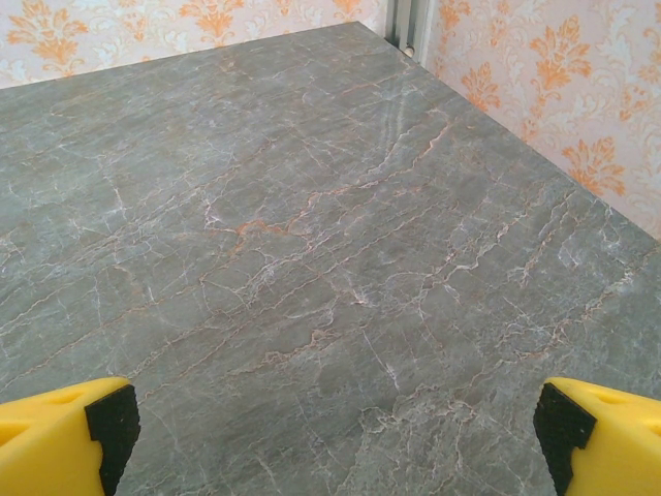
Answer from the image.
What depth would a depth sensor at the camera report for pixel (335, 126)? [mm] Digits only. 307
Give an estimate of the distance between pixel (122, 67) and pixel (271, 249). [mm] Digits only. 285
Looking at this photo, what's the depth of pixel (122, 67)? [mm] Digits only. 380
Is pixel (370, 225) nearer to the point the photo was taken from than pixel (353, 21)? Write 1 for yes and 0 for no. 1
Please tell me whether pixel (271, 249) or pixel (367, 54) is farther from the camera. pixel (367, 54)
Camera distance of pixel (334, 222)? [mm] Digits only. 238
